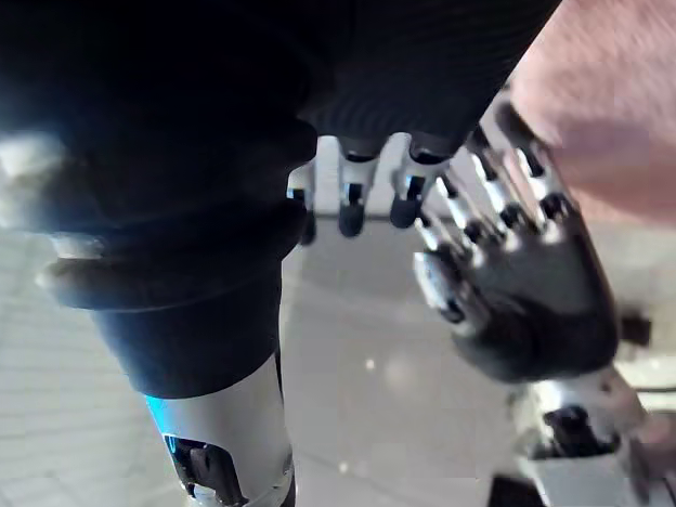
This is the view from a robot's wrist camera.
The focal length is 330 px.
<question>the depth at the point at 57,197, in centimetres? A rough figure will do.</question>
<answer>5</answer>
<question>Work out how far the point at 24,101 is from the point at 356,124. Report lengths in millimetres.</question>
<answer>74</answer>
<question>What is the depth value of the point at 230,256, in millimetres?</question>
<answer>62</answer>
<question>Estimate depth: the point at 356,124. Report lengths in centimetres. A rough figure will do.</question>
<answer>9</answer>
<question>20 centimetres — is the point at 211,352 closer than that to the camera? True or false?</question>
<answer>true</answer>
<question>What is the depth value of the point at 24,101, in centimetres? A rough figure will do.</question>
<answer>4</answer>
